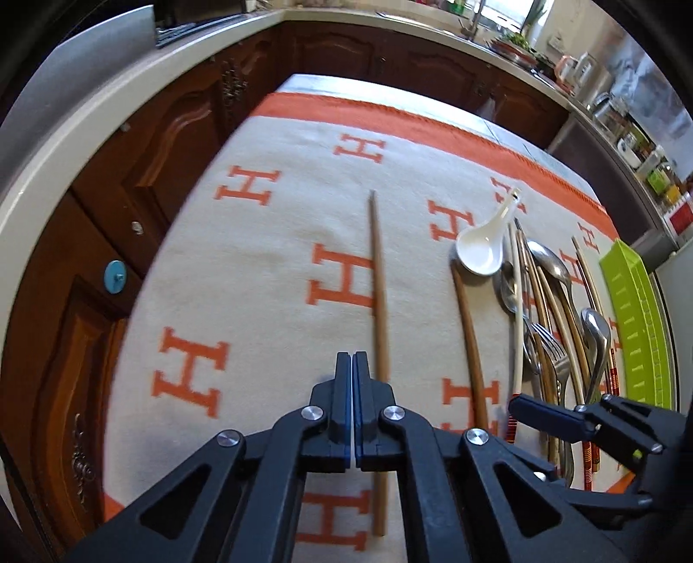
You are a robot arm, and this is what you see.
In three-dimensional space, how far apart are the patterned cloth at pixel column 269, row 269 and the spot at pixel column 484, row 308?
15.2 cm

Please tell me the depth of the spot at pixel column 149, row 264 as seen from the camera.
27.1 cm

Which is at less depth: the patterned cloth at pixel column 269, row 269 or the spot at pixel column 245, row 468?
the spot at pixel column 245, row 468

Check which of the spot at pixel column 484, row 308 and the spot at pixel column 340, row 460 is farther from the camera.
the spot at pixel column 484, row 308

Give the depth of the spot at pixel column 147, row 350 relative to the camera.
12.8 cm

